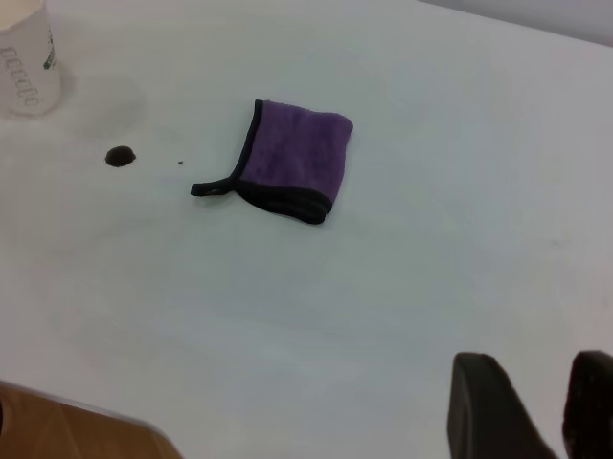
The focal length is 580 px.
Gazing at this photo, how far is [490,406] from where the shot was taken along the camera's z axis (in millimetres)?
98

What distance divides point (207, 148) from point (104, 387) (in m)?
0.253

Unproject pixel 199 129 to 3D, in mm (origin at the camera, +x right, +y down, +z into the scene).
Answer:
(-105, -109, 603)

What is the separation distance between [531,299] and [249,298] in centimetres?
25.1

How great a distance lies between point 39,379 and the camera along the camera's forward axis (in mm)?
457

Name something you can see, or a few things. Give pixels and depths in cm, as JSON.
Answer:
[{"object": "rag", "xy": [292, 158], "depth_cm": 57.5}]

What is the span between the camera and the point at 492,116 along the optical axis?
64.4cm

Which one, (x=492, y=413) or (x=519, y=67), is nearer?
(x=492, y=413)

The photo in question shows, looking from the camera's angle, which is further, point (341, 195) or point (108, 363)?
point (341, 195)

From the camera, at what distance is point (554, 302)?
1.725ft

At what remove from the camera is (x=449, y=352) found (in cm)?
49.3

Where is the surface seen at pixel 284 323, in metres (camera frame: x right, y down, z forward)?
(-0.014, 0.076, 0.495)

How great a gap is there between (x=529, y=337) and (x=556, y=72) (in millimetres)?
350

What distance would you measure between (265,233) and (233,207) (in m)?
0.042

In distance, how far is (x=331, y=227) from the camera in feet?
1.807

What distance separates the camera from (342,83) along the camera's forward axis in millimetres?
654

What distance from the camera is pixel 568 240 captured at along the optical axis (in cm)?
56.3

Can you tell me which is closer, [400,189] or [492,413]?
[492,413]
